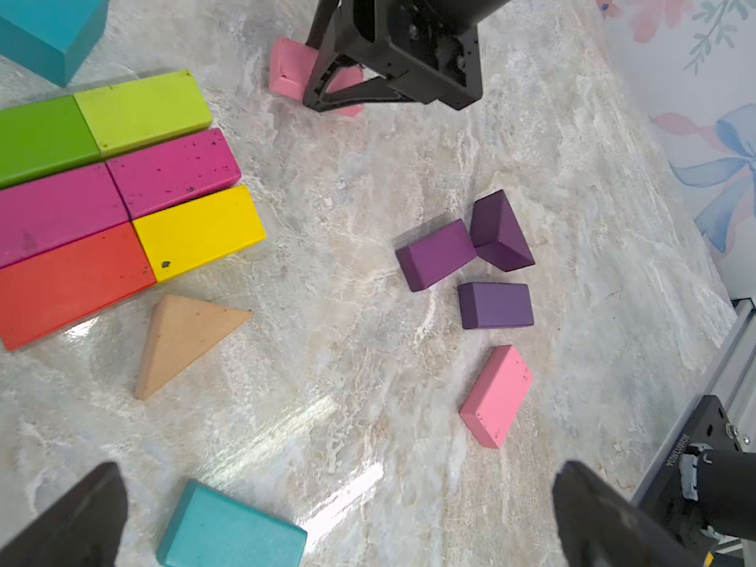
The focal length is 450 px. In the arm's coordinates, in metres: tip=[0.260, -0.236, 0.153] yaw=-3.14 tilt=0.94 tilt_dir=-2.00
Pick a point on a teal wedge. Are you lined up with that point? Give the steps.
Teal wedge: pixel (43, 27)
Going straight down, the gripper lands at: (190, 437)
Gap right in the picture ≈ -0.089 m
Gap up in the picture ≈ 0.158 m
Picture right, in the arm's axes = (cos(yaw), sin(yaw)) = (cos(-3.14), sin(-3.14)) = (-1.000, -0.002)
Picture up, in the arm's axes = (-sin(yaw), cos(yaw)) = (0.002, -1.000)
Move = gap right × picture right + gap up × picture up = -0.089 × (-1.000, -0.002) + 0.158 × (0.002, -1.000) = (0.089, -0.158) m
New position = tip + move = (0.260, -0.236) + (0.089, -0.158) = (0.349, -0.394) m
Length of the move = √(0.089² + (-0.158)²) = 0.181 m
Lined up (within 0.02 m)? 0.181 ≥ 0.02, so no
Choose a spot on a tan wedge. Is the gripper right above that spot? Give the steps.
Tan wedge: pixel (183, 345)
Going straight down, the gripper lands at: (190, 437)
Gap right in the picture ≈ -0.013 m
Gap up in the picture ≈ 0.036 m
Picture right, in the arm's axes = (cos(yaw), sin(yaw)) = (cos(-3.14), sin(-3.14)) = (-1.000, -0.002)
Picture up, in the arm's axes = (-sin(yaw), cos(yaw)) = (0.002, -1.000)
Move = gap right × picture right + gap up × picture up = -0.013 × (-1.000, -0.002) + 0.036 × (0.002, -1.000) = (0.013, -0.036) m
New position = tip + move = (0.260, -0.236) + (0.013, -0.036) = (0.273, -0.272) m
Length of the move = √(0.013² + (-0.036)²) = 0.038 m
Lined up (within 0.02 m)? 0.038 ≥ 0.02, so no
